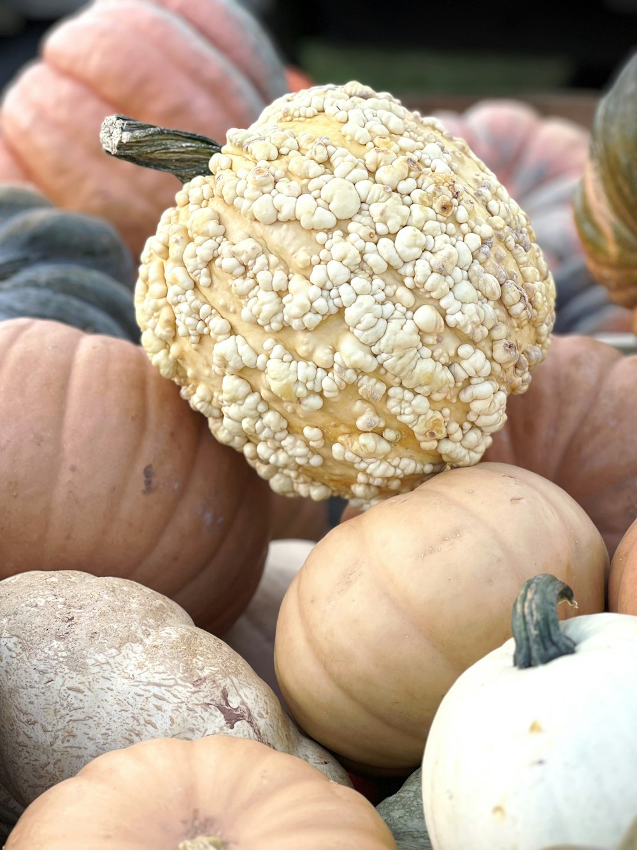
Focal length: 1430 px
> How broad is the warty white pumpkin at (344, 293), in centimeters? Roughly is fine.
Approximately 21 cm.
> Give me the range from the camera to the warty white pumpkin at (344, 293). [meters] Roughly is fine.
Approximately 0.77 m.
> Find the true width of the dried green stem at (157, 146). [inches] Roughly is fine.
Approximately 1 in.
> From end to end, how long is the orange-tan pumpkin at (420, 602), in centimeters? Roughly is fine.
Approximately 18 cm.
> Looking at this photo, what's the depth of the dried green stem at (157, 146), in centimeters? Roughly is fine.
Approximately 84 cm.
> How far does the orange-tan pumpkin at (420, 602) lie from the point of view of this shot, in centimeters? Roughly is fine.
Approximately 74 cm.
